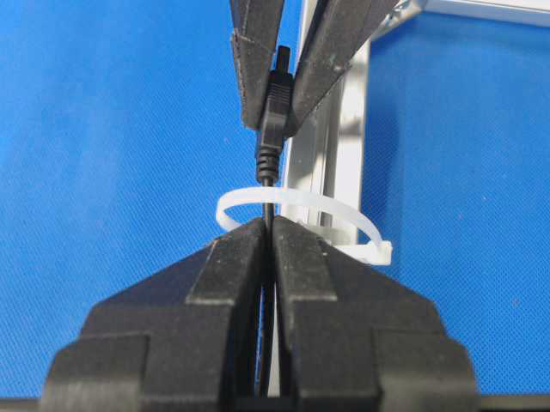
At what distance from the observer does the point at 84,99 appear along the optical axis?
0.832 ft

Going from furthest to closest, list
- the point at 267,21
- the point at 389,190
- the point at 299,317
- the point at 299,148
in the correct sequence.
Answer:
the point at 389,190 > the point at 299,148 > the point at 267,21 > the point at 299,317

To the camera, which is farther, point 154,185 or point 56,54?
point 56,54

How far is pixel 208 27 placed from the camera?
0.273 metres

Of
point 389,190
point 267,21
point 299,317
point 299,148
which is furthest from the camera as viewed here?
point 389,190

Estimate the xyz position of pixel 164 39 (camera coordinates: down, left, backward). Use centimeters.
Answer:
(-8.4, 5.1, -26.9)

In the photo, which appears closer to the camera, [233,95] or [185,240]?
[185,240]

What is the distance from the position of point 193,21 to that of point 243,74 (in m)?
0.144

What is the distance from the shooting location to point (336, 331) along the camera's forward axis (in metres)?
0.080

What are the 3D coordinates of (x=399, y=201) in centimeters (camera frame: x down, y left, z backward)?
(-0.6, -5.5, -24.0)

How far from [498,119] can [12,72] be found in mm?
226

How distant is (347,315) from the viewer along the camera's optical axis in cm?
8.4

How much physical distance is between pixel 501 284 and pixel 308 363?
0.584ft

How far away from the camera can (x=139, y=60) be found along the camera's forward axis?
0.263m

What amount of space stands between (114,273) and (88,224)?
0.97 inches

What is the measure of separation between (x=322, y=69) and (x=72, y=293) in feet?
0.446

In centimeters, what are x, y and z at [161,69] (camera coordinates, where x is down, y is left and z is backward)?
(-6.8, 5.1, -26.2)

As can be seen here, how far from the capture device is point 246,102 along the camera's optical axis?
0.153 m

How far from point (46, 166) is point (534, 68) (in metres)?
0.232

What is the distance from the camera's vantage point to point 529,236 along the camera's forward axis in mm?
237

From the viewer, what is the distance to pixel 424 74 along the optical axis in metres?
0.266

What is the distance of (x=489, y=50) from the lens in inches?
10.76
